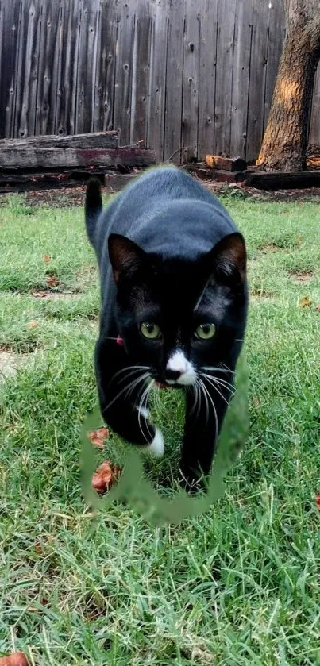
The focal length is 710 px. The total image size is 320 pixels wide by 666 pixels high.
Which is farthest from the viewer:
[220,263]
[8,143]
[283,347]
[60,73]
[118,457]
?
[60,73]

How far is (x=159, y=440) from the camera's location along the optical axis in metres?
2.08

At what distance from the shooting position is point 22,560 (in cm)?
154

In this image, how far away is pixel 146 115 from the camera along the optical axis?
7.92m

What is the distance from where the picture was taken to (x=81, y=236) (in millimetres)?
5051

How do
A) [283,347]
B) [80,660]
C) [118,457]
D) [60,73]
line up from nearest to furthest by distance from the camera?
[80,660] < [118,457] < [283,347] < [60,73]

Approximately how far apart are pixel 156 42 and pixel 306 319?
5503 mm

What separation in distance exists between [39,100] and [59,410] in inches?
256

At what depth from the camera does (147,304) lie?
175 cm

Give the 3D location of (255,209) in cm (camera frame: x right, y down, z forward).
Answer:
(84, -108, 622)

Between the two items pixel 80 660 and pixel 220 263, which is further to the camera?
pixel 220 263

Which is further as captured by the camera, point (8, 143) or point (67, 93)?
point (67, 93)

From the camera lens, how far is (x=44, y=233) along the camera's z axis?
5.03 meters

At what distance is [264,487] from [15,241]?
3.48 m

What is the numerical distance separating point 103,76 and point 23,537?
276 inches

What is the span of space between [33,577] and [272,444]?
82 centimetres

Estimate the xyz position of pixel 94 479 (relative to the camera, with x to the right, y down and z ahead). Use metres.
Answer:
(-0.18, 0.40, 1.94)

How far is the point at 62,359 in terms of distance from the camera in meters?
2.63

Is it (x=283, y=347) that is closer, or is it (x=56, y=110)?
(x=283, y=347)

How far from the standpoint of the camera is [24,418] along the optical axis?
2188 millimetres

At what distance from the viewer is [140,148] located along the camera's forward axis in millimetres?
7000

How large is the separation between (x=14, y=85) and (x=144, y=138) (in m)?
1.56

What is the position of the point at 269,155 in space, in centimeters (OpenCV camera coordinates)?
(118, -190, 764)
